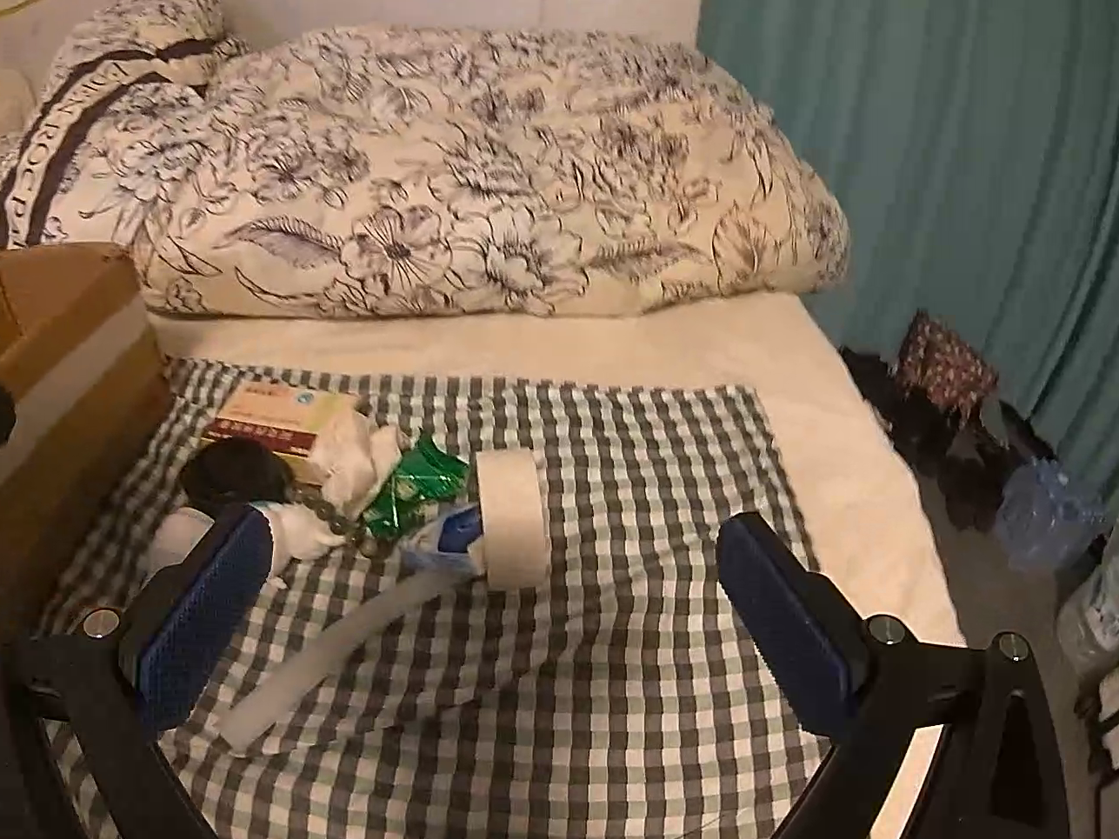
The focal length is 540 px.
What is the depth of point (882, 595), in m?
0.262
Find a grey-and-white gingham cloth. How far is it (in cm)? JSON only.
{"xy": [595, 735], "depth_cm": 21.8}
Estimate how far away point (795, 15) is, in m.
0.891
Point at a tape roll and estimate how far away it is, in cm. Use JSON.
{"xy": [508, 476], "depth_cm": 27.0}
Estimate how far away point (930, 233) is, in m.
1.135
